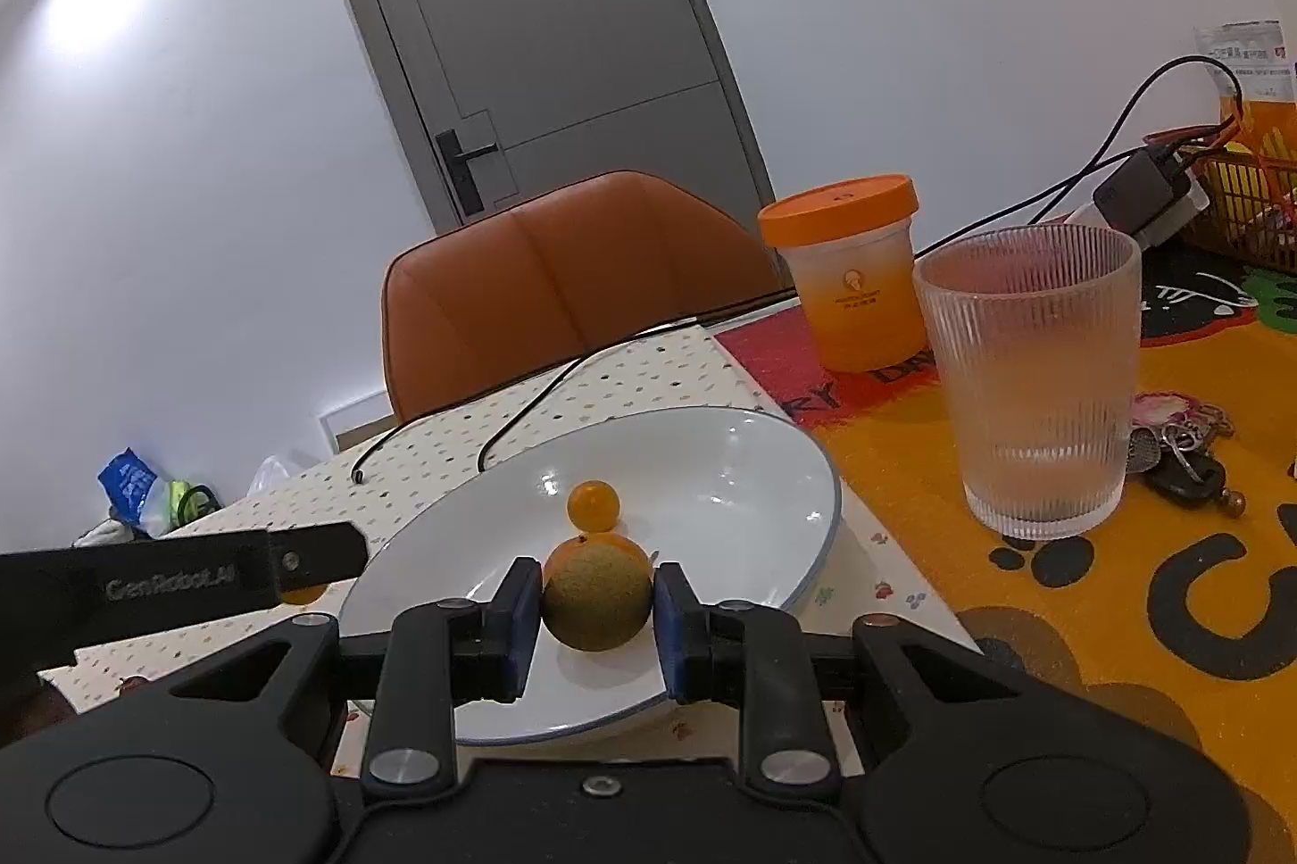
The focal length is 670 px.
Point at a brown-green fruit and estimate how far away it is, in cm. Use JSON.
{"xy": [600, 589], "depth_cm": 12.7}
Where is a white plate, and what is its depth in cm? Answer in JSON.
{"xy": [734, 496], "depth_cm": 28.2}
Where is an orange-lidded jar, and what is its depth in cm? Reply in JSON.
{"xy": [843, 238], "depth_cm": 34.8}
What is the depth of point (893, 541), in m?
0.231
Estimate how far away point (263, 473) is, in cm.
165.6
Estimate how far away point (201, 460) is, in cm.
177.7
